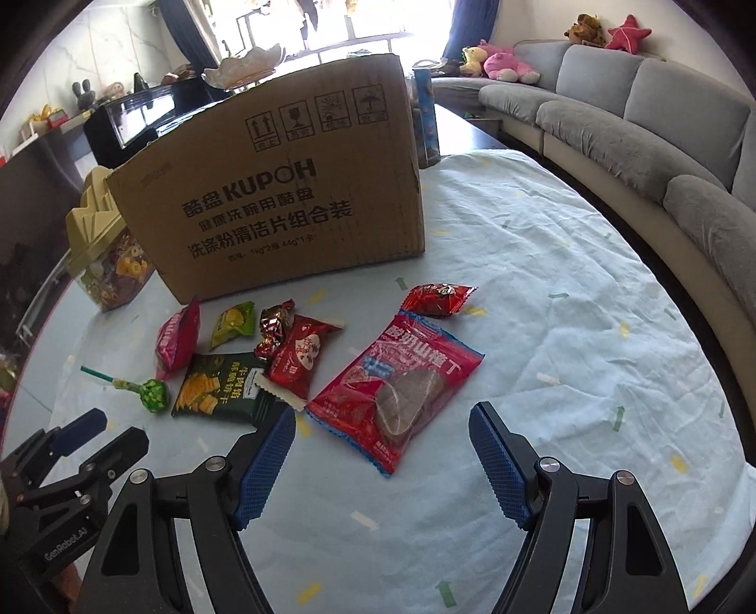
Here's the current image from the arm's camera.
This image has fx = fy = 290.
Splitting the image down the middle and listing items per half, on which half's list, left or right, does the green lollipop not appear?
Answer: right
One statement says the green lollipop is right of the image centre; another says it is left. Which should be accepted, the second or the first?
Answer: the second
